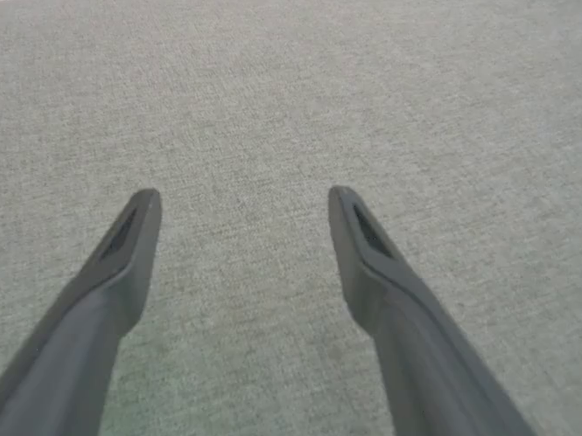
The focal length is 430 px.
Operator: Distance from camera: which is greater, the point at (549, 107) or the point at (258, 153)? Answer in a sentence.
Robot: Given the point at (549, 107) and the point at (258, 153), the farther one from the lens is the point at (549, 107).
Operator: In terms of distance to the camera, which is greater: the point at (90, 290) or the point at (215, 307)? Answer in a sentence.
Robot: Between the point at (90, 290) and the point at (215, 307), the greater distance from the camera belongs to the point at (215, 307).
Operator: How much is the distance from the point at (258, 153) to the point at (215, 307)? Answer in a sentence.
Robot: Between the point at (258, 153) and the point at (215, 307), the distance is 6.5 cm.
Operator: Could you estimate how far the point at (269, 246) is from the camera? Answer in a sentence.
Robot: Relative to the camera, the point at (269, 246) sits at a depth of 13.7 cm.
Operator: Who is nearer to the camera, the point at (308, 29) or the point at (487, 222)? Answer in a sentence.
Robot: Out of the point at (308, 29) and the point at (487, 222), closest to the camera is the point at (487, 222).
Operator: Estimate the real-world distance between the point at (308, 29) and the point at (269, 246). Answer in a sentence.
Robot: The straight-line distance between the point at (308, 29) and the point at (269, 246) is 15.2 cm.
